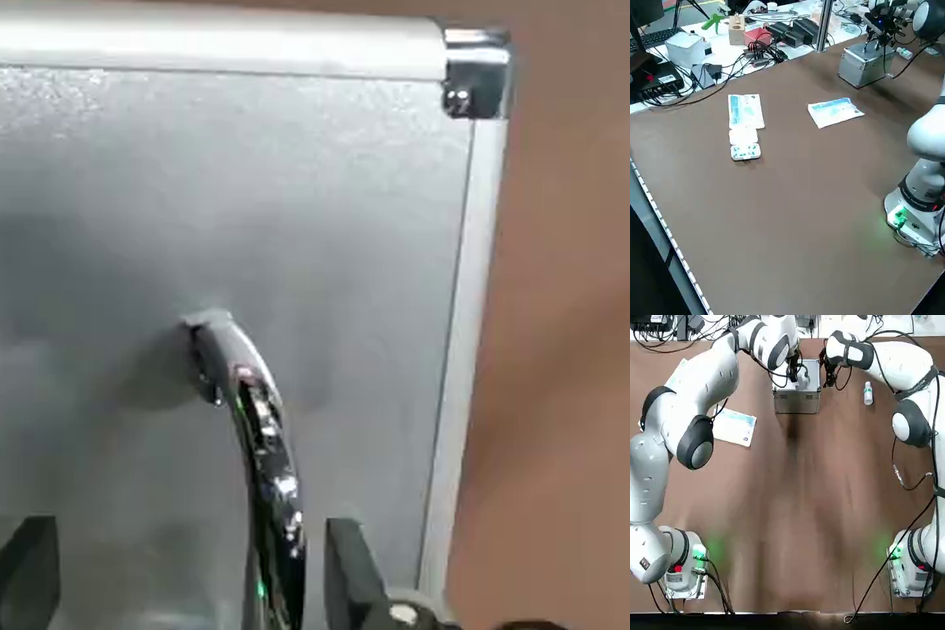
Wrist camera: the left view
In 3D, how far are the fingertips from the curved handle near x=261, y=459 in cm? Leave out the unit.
4.0
